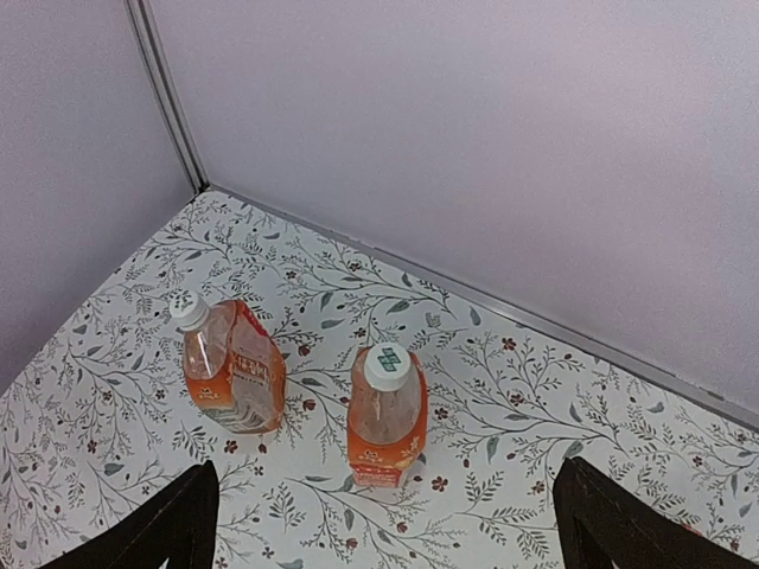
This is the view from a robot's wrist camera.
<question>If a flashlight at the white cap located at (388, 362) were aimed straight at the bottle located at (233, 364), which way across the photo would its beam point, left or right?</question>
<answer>left</answer>
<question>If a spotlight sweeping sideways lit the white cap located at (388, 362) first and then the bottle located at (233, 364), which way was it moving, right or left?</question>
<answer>left</answer>
